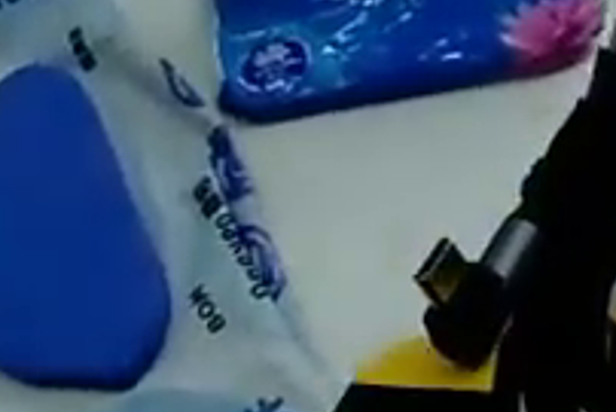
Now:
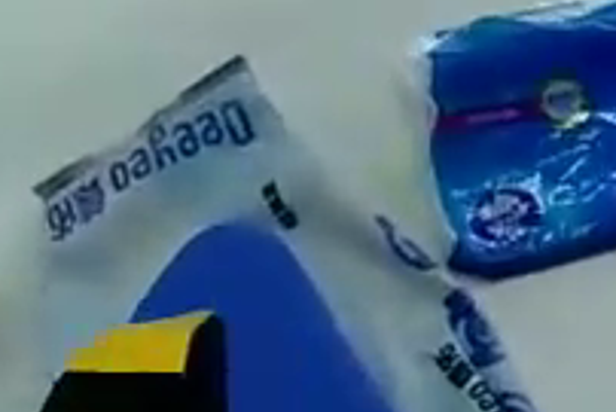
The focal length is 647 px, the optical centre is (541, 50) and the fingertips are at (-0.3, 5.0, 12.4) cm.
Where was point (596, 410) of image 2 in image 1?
[334, 248]
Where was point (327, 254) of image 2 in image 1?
[116, 94]
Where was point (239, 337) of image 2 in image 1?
[33, 170]
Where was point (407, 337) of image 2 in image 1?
[173, 172]
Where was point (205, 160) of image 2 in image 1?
[25, 7]
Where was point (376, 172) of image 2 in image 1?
[171, 22]
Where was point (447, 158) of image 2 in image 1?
[231, 8]
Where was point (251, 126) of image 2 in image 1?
out of view
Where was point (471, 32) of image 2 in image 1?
out of view
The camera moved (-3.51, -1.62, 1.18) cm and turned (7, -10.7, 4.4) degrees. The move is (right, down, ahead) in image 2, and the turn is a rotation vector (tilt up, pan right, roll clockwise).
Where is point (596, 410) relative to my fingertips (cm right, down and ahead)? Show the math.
Same point in image 1: (334, 248)
Lens distortion: too large to triangulate
Depth by eye ≈ 15.2 cm
Right of the camera ≈ 1.4 cm
Down from the camera ≈ 9.5 cm
From the fingertips = (right, down, depth) − fingertips = (1.4, 9.5, 15.2) − (-0.3, 5.0, 12.4) = (1.7, 4.5, 2.8) cm
If I closed now, would that point be between the fingertips? no
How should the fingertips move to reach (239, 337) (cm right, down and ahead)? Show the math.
Same point in image 1: (33, 170)
Lens distortion: too large to triangulate
Depth by eye ≈ 15.4 cm
Right of the camera ≈ -8.5 cm
Down from the camera ≈ 8.0 cm
From the fingertips = (right, down, depth) − fingertips = (-8.5, 8.0, 15.4) − (-0.3, 5.0, 12.4) = (-8.2, 3.0, 3.0) cm
If I closed now, would that point be between the fingertips? no
